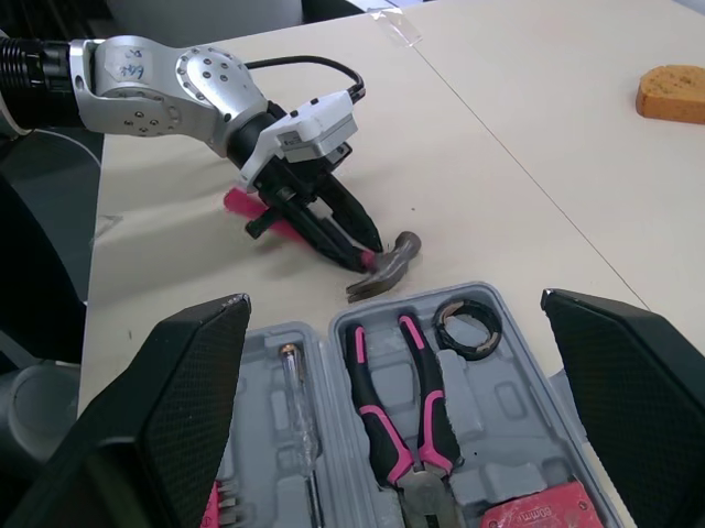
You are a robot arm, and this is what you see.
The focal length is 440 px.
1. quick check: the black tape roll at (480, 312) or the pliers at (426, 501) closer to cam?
The pliers, it seems.
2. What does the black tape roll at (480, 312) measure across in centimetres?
4.5 cm
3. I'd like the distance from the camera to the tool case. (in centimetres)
24.9 cm, roughly.
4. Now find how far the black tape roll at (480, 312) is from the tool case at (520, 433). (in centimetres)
roughly 8.3 cm
